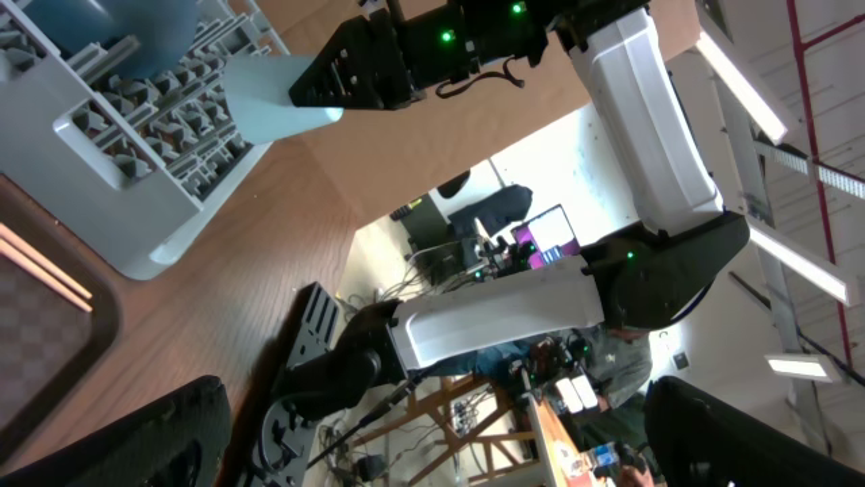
Distance from the end of the fingers to the brown tray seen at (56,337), please. (Unit: millimetres)
Distance is 344 mm.

